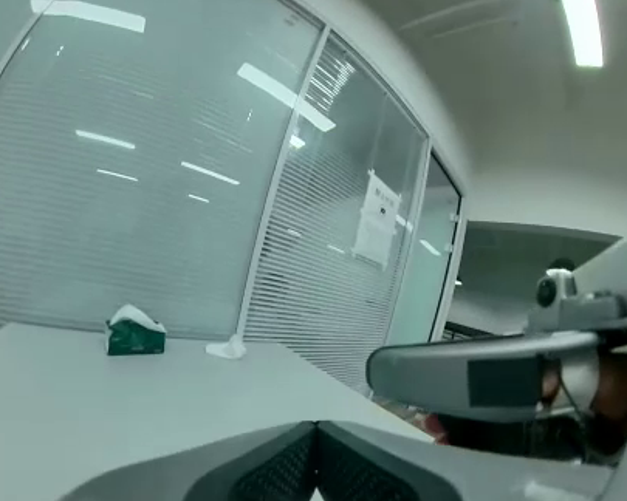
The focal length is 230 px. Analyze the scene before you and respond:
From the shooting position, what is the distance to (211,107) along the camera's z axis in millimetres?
761

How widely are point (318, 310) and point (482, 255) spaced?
4.616m

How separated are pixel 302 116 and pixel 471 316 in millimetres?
4764

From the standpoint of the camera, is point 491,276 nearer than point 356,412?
No

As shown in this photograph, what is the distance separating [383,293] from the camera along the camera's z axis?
1.426 m

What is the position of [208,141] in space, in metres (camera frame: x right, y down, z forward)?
(-0.359, -0.393, 0.765)

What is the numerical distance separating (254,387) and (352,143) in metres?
1.189

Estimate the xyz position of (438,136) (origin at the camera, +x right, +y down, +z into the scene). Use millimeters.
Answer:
(1010, -963, 1768)

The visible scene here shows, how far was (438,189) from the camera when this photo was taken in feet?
6.129

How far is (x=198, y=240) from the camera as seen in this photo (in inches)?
29.92

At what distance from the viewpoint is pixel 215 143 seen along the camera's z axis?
782 millimetres

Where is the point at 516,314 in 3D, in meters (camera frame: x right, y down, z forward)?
(3.699, 0.986, 3.369)

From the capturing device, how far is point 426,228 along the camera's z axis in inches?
68.84

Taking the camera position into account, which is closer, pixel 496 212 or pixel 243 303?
pixel 243 303

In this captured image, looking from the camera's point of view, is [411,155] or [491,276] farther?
[491,276]

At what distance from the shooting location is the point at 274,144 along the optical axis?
3.048 ft

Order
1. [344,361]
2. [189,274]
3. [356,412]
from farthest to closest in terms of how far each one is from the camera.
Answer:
[344,361] > [189,274] > [356,412]

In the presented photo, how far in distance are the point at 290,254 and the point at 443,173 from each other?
170.4 cm

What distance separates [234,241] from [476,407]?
2.806 feet

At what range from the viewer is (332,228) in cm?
112.9

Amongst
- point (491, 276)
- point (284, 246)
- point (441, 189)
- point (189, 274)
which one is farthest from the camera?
point (491, 276)

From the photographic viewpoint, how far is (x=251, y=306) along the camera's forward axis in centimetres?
87.8

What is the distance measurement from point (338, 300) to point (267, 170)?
2.310 ft
